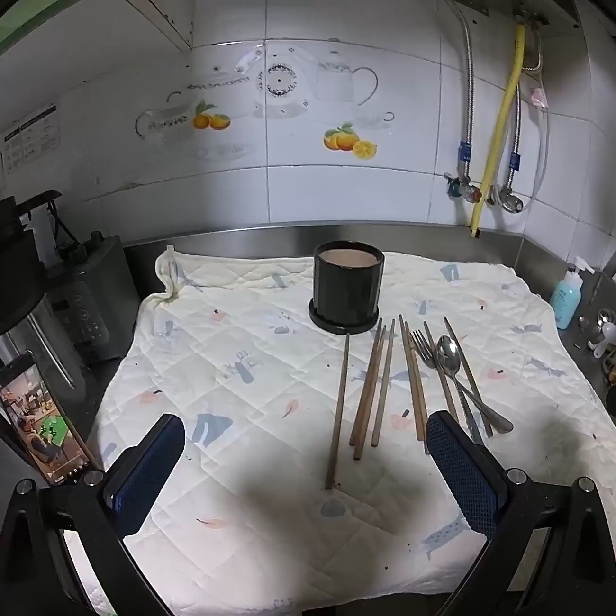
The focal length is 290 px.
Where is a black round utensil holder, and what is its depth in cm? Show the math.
Pixel: (344, 306)
Endpoints: (313, 284), (379, 291)
Apparent size = √((379 - 313)² + (291 - 284)²) = 66 px
Actual size ≈ 9.7 cm
Distance from the camera = focal length · actual size / apparent size = 290 · 9.7 / 66 = 42.6 cm
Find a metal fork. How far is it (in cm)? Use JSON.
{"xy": [502, 424], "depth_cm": 28.7}
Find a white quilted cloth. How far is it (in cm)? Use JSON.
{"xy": [244, 531], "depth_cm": 21.4}
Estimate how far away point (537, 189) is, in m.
0.492
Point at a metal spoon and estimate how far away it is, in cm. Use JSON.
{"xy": [446, 354], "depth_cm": 36.1}
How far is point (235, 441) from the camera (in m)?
0.292
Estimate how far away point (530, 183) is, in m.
0.492
